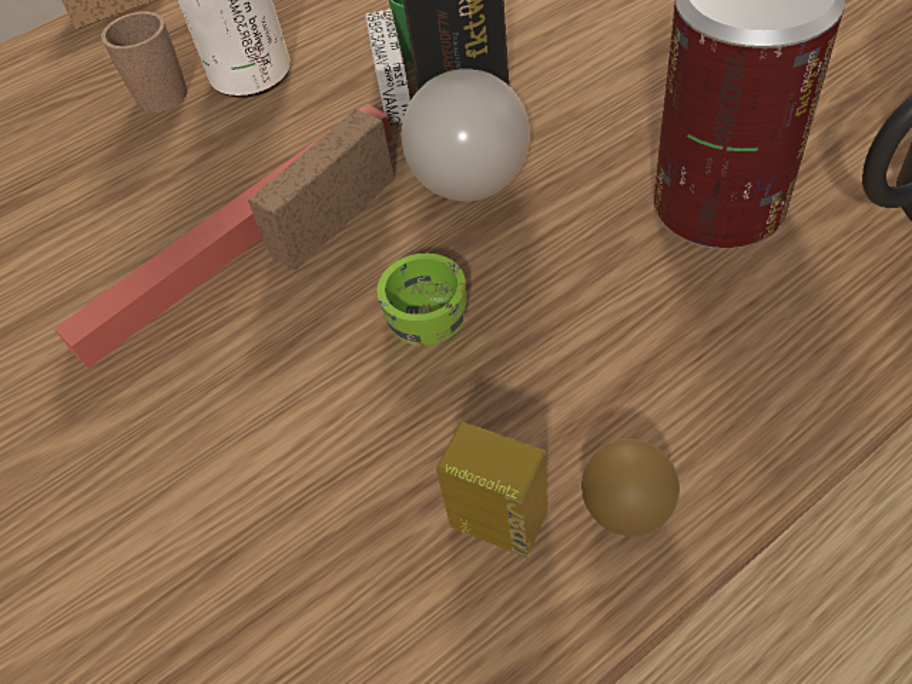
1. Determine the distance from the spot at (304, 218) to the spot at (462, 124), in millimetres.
around 92mm
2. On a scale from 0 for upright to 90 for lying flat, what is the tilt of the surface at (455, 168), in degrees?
around 11°
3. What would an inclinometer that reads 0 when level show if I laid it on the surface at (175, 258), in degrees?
around 1°
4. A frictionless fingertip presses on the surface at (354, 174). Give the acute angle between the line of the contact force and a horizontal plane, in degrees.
around 0°
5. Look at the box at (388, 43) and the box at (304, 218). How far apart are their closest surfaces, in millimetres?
around 37mm
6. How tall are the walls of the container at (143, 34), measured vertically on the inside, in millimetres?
around 43mm
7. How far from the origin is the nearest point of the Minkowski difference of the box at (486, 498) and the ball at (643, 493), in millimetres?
around 14mm
